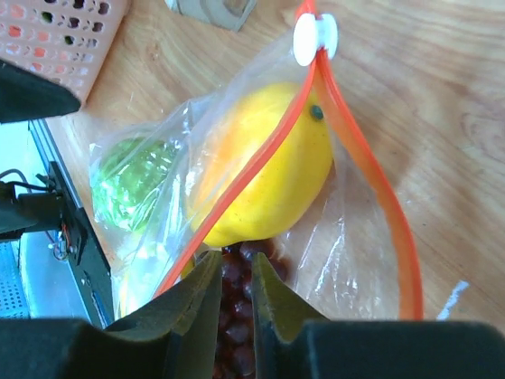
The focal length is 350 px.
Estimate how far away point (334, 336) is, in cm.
3.3
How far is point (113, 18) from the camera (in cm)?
34.8
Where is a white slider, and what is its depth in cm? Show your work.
Location: (314, 33)
Edges: (294, 39), (337, 39)
Apparent size = 337 − 294 = 43 px
Physical size ≈ 1.4 cm
Distance from the camera = focal length × physical size ÷ apparent size = 350 × 1.4 ÷ 43 = 11.4 cm
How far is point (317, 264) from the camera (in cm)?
20.5
